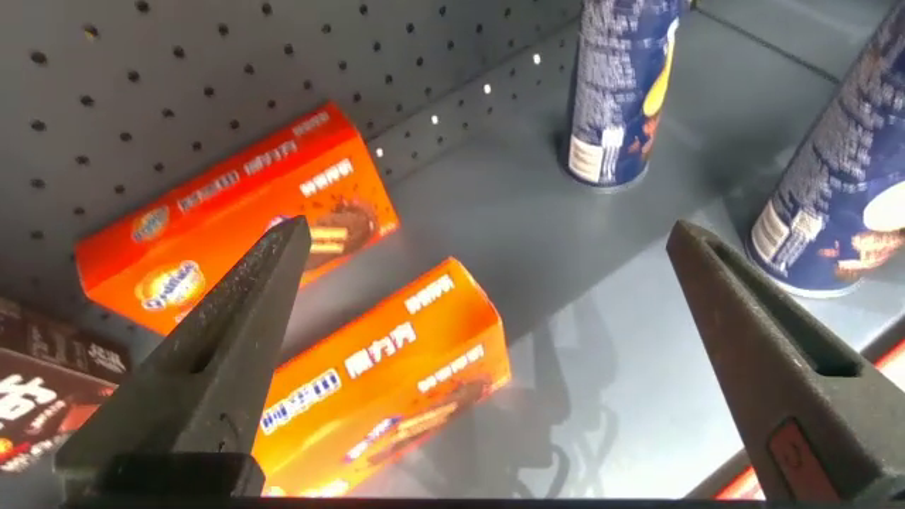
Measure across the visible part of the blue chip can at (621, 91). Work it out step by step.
True size ≈ 5.6 cm
Edges: (573, 85), (664, 97)
Apparent size = √((664 - 573)² + (97 - 85)²) = 92 px
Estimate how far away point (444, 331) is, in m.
0.20
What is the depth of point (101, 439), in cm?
6.1
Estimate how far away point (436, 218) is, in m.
0.36
